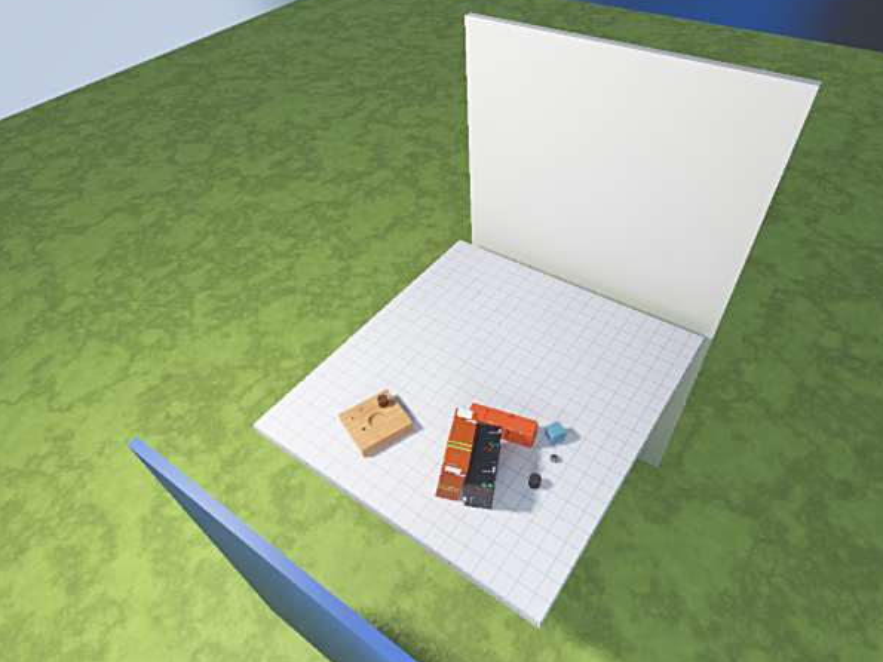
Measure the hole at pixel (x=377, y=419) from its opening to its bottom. 0.7 centimeters
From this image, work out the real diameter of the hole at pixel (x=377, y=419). 3.8 centimeters
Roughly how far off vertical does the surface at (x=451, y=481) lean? 0 deg
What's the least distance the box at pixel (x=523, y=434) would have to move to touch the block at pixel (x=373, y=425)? 11.0 centimeters
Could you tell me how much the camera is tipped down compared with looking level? 46 deg
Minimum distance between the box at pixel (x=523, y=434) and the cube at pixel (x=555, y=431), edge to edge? 1.5 centimeters
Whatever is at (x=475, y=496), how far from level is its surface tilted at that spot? 89 deg
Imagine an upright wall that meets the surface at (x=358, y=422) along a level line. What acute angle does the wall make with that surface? 90 deg
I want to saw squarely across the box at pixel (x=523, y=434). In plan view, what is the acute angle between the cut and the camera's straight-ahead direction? 23 deg
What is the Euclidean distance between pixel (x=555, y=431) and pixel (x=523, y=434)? 6.9 centimeters
